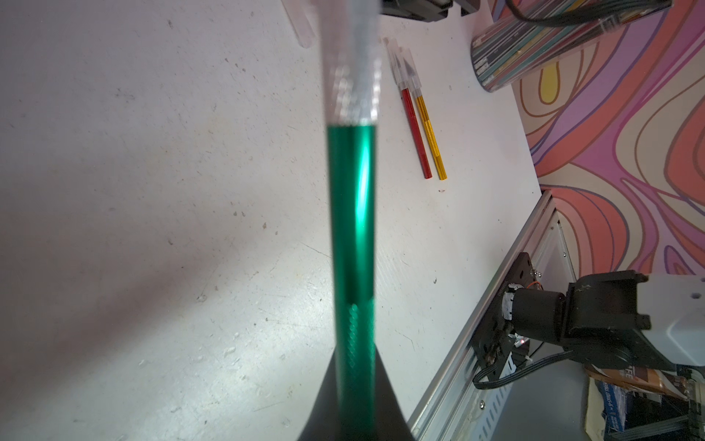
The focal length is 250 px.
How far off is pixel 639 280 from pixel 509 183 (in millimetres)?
202

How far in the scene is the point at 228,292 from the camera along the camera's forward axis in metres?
0.156

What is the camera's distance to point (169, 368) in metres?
0.136

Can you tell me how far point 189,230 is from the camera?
14.7 cm

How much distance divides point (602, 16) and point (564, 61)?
0.190 m

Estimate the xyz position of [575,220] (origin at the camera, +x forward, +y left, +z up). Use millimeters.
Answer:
(521, -472, -6)

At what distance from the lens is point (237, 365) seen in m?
0.156

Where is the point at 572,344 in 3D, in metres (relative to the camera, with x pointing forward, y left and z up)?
(0.271, -0.242, -0.132)

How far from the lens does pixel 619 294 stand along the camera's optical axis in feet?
0.826

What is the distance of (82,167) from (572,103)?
64.3 cm

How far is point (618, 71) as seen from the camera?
15.31 inches

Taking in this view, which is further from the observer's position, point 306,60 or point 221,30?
point 306,60

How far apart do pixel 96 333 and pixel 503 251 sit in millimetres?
443

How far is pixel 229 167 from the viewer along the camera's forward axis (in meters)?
0.163

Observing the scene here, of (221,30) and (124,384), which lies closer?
(124,384)

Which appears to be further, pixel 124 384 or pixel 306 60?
pixel 306 60

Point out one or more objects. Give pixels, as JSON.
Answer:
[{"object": "green carving knife", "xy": [353, 229]}]

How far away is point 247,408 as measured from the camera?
0.515 ft
